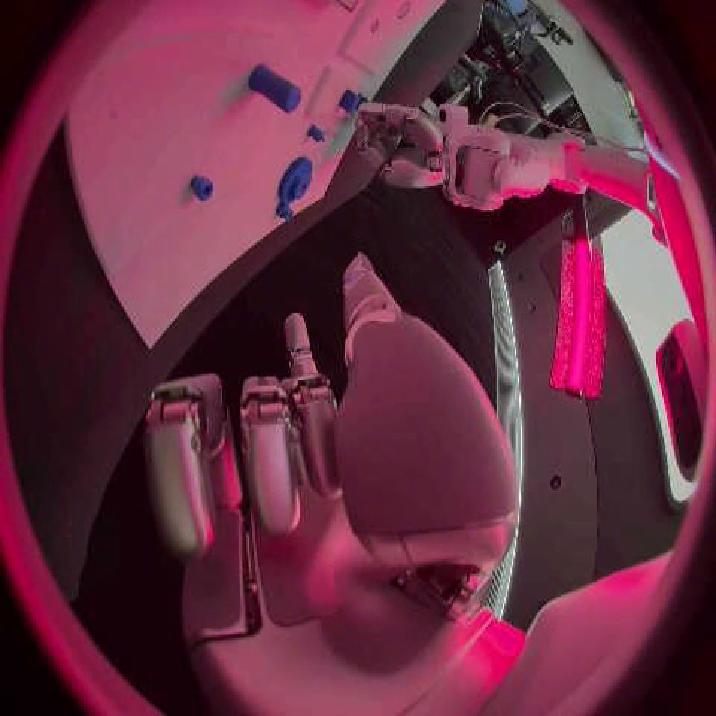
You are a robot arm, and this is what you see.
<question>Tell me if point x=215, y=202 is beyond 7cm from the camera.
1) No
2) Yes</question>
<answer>2)</answer>
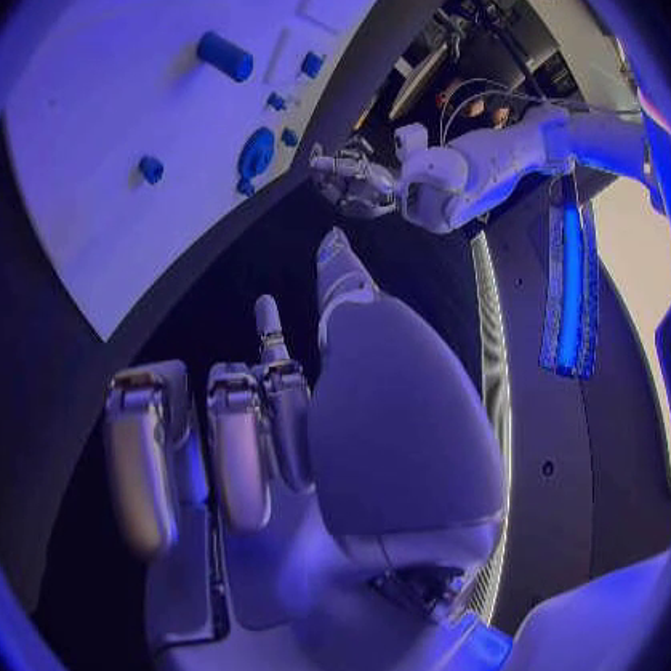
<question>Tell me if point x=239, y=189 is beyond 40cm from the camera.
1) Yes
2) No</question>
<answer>2)</answer>
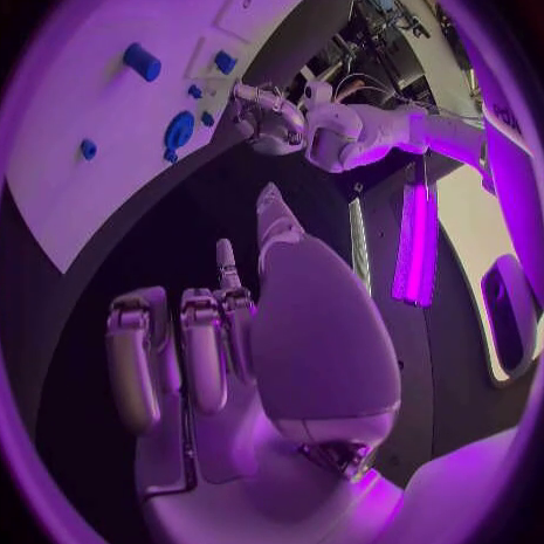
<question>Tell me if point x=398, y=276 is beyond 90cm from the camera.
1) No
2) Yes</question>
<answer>1)</answer>
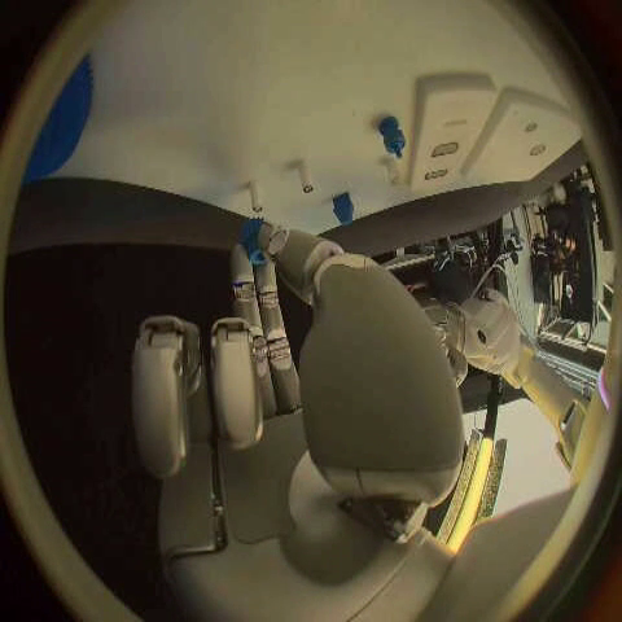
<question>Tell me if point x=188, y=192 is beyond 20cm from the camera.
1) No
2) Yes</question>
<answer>1)</answer>
